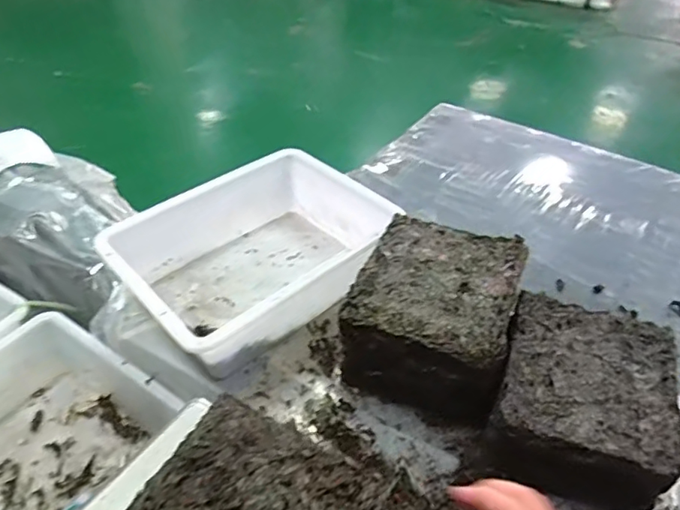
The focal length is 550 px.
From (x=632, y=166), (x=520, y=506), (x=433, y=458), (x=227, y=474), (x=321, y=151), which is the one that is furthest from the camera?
(x=321, y=151)

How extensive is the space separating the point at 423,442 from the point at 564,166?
816mm

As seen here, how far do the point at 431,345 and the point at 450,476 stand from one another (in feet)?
0.516

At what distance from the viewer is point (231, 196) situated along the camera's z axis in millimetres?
892

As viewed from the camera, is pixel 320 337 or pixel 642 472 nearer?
pixel 642 472

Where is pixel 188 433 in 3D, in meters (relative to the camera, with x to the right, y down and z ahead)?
(-0.144, 0.169, 0.520)

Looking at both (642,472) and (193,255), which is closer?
(642,472)

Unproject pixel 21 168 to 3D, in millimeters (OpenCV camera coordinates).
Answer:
(-641, -174, 1106)

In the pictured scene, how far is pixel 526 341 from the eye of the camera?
2.058 ft

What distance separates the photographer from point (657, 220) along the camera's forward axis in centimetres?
107.9

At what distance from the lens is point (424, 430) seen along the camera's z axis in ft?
2.154

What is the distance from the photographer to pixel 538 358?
0.611 m

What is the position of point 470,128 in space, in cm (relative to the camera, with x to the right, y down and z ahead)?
(32.9, -31.8, 138.1)

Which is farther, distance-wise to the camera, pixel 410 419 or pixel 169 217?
pixel 169 217

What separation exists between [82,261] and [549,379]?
74.9 cm

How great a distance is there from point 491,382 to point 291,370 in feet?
0.845

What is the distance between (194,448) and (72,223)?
0.625m

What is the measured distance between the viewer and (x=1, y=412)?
0.830 meters

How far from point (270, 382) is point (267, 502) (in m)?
0.239

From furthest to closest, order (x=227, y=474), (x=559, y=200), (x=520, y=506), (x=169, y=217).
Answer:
(x=559, y=200), (x=169, y=217), (x=227, y=474), (x=520, y=506)

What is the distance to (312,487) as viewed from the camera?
1.567 ft

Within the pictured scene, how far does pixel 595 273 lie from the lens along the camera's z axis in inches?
38.32

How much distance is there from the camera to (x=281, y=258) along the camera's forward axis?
0.871 meters
